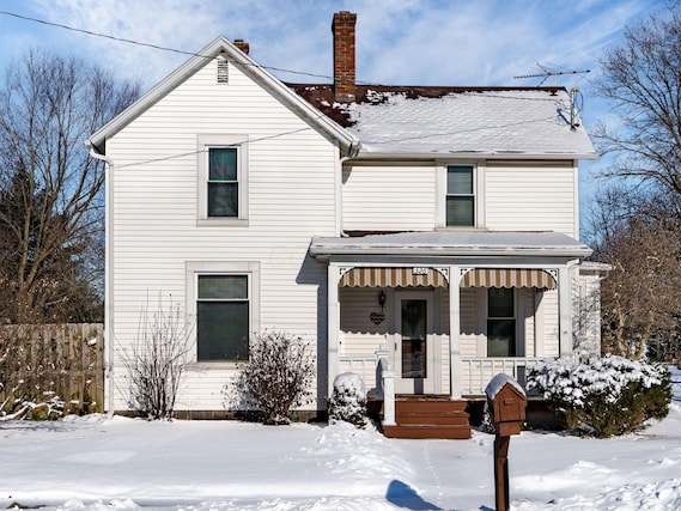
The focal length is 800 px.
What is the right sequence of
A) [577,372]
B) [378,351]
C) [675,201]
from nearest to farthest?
[577,372], [378,351], [675,201]

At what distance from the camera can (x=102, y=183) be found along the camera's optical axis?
34.6m

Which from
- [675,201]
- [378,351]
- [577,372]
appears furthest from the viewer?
[675,201]

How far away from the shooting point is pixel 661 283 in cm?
2364

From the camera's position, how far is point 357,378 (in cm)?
1416

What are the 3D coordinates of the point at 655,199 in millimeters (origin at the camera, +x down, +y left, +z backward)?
(-2149, -12021, -30690)

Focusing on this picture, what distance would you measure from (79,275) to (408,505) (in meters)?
27.9

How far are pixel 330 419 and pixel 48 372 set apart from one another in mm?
4914

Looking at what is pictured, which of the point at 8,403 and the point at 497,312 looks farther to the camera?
the point at 497,312

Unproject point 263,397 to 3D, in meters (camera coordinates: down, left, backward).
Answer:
(2.61, 1.40, -14.73)

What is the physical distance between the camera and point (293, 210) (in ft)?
51.5

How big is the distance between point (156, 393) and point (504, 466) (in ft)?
29.4

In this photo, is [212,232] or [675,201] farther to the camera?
[675,201]

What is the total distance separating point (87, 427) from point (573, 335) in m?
10.7

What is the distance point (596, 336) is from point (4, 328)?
40.8 ft

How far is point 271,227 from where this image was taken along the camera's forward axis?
616 inches

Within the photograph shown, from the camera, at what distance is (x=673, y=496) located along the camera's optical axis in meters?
8.46

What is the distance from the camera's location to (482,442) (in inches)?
525

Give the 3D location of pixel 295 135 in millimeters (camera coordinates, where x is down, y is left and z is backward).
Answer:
(-2336, 887, -15706)

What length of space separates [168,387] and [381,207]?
567 cm

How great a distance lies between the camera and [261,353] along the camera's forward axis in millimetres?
14849

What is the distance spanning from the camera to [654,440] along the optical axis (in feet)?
42.9
